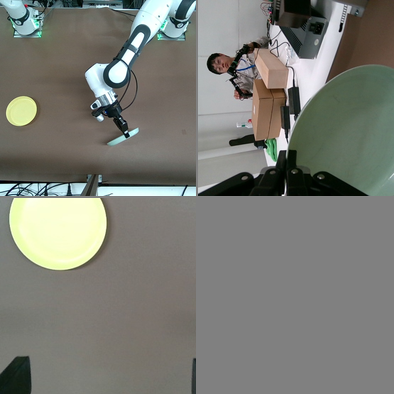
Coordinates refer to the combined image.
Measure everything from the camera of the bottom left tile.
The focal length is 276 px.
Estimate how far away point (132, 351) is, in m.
0.584
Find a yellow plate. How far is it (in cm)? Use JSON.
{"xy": [58, 221], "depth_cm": 53.3}
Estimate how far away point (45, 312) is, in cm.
56.9
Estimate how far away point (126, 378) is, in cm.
59.4
